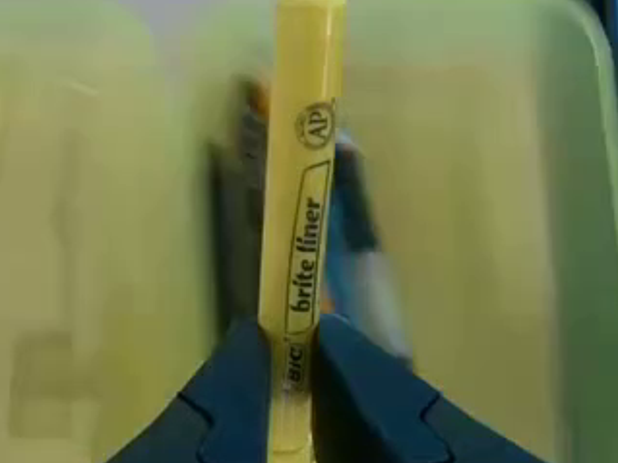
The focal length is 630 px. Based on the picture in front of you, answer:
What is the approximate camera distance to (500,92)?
0.237 m

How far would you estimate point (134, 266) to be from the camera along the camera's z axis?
0.196 metres

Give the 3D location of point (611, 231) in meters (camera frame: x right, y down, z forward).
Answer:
(0.104, 0.000, 0.240)

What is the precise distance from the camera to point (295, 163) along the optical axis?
0.085 metres

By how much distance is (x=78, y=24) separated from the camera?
7.96 inches

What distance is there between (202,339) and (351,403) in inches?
5.03

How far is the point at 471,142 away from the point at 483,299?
0.055 meters

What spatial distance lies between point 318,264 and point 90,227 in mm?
125

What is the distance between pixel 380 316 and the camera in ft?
0.658

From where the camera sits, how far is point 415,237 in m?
0.225

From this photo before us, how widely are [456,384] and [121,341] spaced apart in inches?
4.48

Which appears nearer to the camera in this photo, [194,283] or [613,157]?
[194,283]

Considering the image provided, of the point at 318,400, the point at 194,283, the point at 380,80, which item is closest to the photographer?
the point at 318,400

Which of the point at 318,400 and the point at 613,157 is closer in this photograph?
the point at 318,400

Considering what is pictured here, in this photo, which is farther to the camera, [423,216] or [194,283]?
[423,216]

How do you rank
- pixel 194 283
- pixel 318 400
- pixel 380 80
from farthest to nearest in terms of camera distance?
1. pixel 380 80
2. pixel 194 283
3. pixel 318 400

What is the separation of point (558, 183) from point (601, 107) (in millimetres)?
29

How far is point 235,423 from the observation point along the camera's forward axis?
6.7 cm

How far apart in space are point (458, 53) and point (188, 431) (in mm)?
195

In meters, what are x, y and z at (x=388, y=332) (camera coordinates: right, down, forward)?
(0.024, 0.031, 0.201)

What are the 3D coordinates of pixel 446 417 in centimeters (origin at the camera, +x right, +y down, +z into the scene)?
(1.5, 2.0, 7.2)

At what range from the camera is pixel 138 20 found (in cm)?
21.0

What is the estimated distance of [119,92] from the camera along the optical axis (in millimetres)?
202
